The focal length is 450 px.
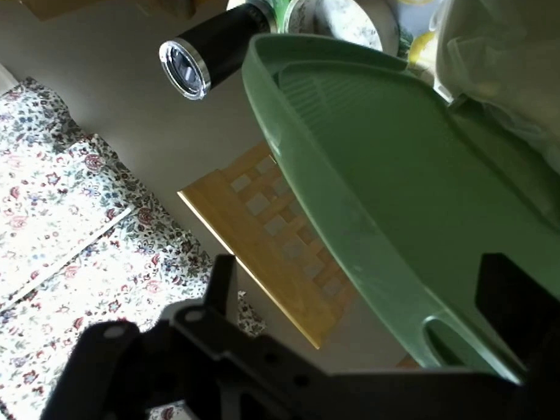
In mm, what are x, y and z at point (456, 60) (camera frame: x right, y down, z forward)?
(112, -95, 288)

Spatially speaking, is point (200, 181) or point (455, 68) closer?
point (455, 68)

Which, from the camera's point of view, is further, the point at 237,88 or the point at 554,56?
the point at 237,88

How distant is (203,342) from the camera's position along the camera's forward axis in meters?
0.10

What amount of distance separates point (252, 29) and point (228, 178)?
34.1 cm

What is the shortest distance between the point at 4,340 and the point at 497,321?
145.5 centimetres

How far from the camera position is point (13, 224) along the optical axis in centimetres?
135.7

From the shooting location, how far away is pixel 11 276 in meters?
1.32

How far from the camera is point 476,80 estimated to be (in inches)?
11.38

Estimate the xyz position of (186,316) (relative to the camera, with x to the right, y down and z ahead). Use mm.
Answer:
(-24, 27, 113)

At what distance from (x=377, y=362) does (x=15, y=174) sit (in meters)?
1.26

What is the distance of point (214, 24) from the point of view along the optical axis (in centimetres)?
68.6

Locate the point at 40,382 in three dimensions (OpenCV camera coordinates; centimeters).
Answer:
(-68.4, 49.2, 126.7)

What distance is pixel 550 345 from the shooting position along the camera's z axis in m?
0.09

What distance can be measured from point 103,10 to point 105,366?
191.2 centimetres

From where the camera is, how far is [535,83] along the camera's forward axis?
0.922 ft

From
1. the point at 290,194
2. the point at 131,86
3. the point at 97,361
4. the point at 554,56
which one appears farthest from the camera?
the point at 131,86

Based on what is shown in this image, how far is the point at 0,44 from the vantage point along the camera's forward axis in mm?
1559

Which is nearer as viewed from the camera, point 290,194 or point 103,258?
point 290,194

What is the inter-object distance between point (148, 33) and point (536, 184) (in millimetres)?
1705

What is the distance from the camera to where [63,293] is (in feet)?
4.43

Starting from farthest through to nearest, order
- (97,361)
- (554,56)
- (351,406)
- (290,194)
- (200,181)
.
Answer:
(290,194) > (200,181) > (554,56) > (97,361) > (351,406)

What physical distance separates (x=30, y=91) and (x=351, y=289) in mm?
1245
